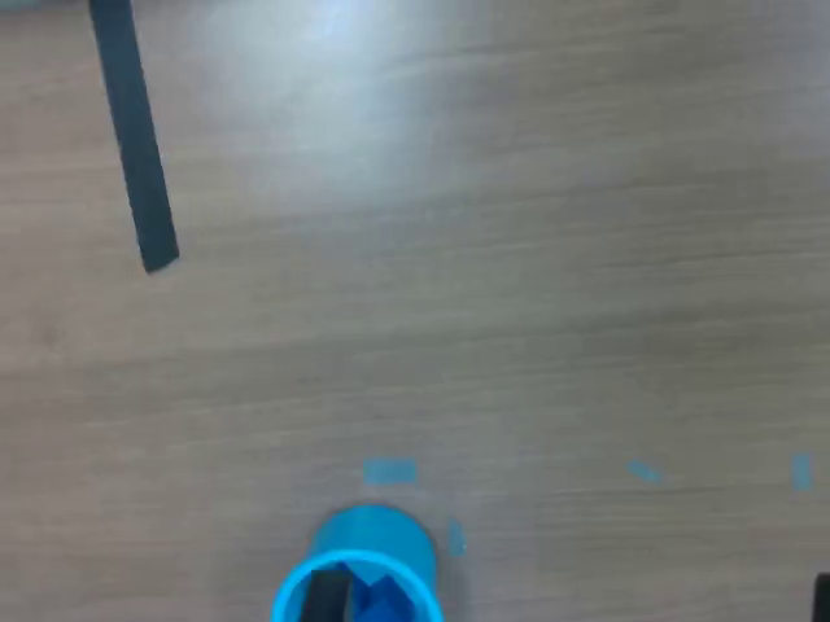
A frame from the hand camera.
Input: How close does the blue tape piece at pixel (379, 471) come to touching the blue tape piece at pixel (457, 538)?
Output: 4 centimetres
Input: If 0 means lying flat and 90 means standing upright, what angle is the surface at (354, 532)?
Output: 83 degrees
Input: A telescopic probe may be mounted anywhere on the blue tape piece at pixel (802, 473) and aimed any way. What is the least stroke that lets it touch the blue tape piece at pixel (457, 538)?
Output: 20 centimetres
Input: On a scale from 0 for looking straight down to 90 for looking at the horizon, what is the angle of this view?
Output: 15 degrees
